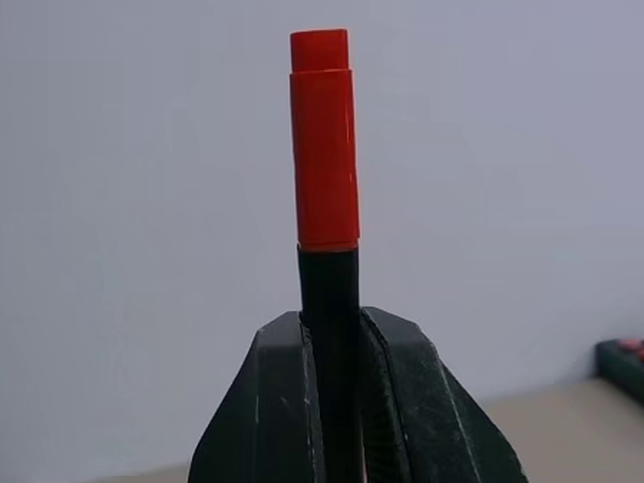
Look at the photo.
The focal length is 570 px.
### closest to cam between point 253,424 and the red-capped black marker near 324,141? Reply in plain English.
Point 253,424 is the nearer one.

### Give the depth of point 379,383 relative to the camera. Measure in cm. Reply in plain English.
The depth is 7.5 centimeters.

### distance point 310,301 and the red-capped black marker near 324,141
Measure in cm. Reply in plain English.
The distance is about 2.7 centimeters.

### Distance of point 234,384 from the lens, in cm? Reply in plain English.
It's about 7.7 centimeters away.

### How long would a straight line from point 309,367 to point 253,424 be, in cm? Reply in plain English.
That's roughly 1.4 centimeters.

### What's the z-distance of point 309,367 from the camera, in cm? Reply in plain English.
Depth: 7.8 centimeters.

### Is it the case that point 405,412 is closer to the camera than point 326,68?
yes

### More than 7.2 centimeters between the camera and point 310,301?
yes

